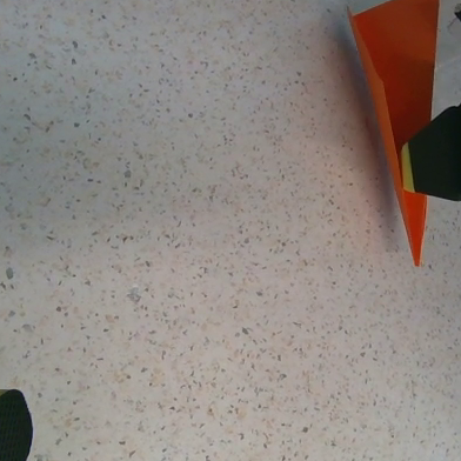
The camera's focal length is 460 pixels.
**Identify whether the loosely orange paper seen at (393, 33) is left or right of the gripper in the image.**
Right.

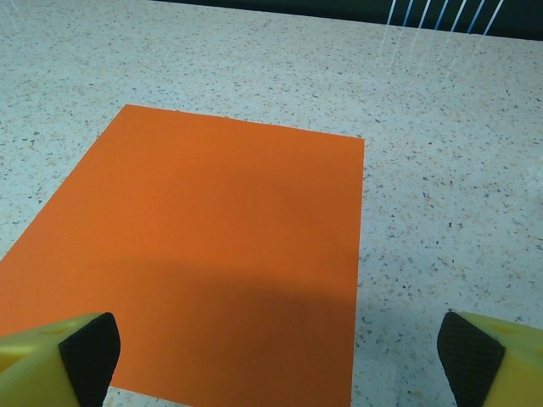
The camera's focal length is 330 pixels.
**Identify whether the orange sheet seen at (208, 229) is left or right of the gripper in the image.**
Left.

